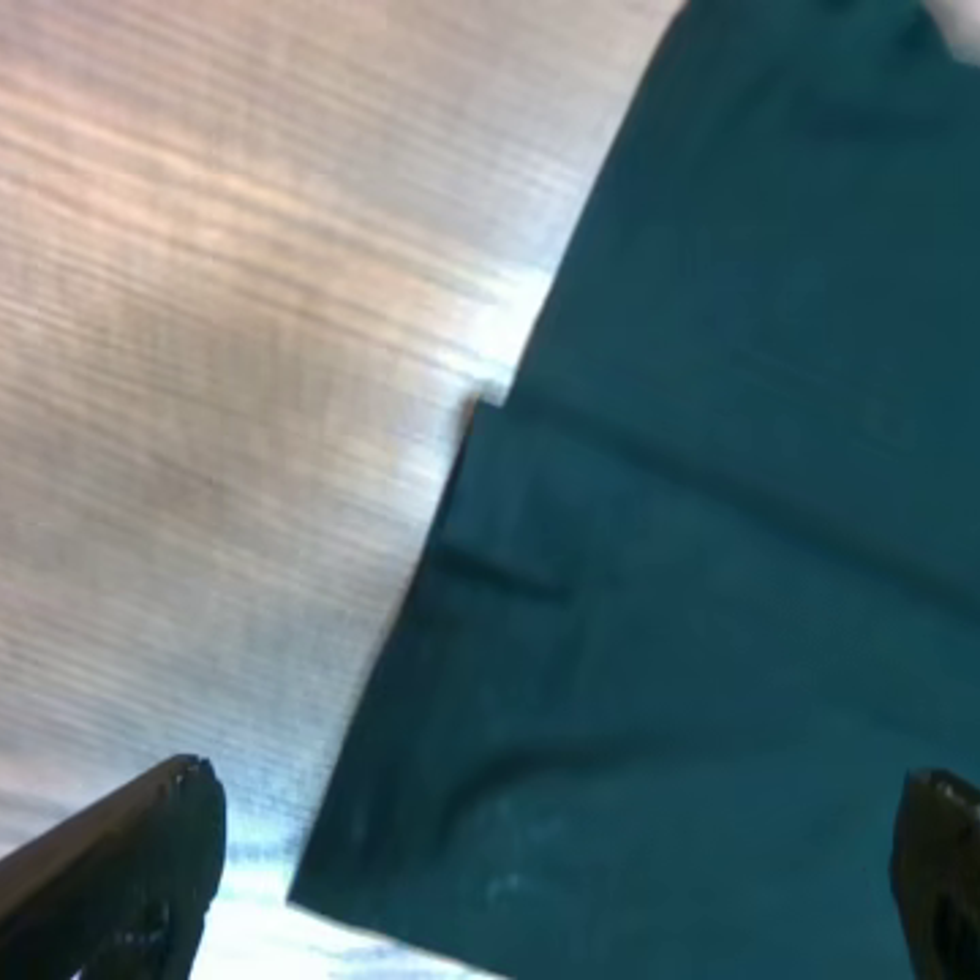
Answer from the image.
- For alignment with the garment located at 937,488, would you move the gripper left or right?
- right
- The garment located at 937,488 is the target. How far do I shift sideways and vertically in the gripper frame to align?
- Shift 11 centimeters right and 4 centimeters down.
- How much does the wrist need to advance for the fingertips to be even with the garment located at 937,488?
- Roughly 17 centimeters ahead of the tips.
